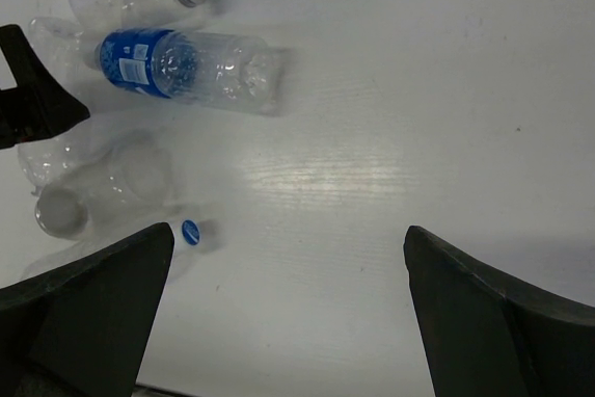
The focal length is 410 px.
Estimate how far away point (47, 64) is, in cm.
50.1
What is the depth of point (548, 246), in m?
0.288
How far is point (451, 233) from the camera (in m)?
0.314
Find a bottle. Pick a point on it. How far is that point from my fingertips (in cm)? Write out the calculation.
Where the fingertips would meet: pixel (285, 235), depth: about 14.9 cm
Bottle: pixel (220, 71), depth: about 35.2 cm
Forward = object depth - fingertip depth = 35.2 - 14.9 = 20.3 cm
Right of the fingertips: about -6.5 cm
Down from the fingertips: about -11.6 cm
Total distance = sqrt(forward^2 + right^2 + down^2) = sqrt(20.3^2 + (-6.5)^2 + (-11.6)^2) = 24.3 cm
